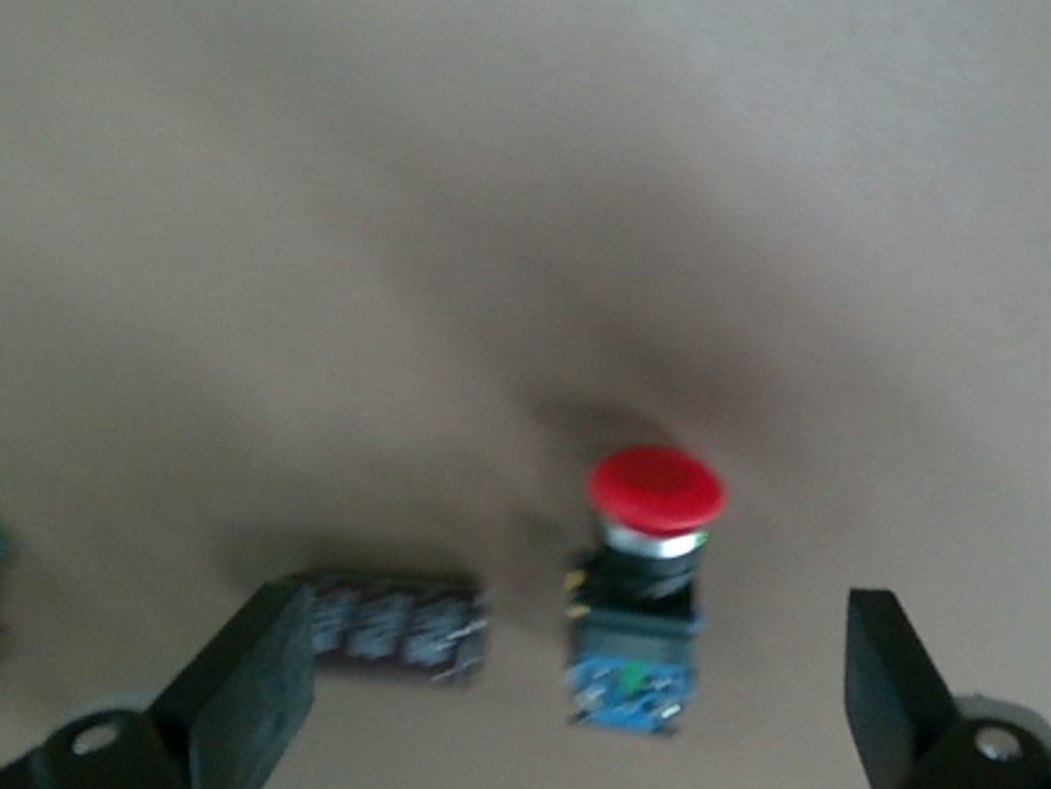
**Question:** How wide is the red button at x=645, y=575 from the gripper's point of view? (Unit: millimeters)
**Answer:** 39

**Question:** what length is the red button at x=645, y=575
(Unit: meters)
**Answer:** 0.085

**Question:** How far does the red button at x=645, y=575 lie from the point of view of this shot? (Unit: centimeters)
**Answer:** 25.9

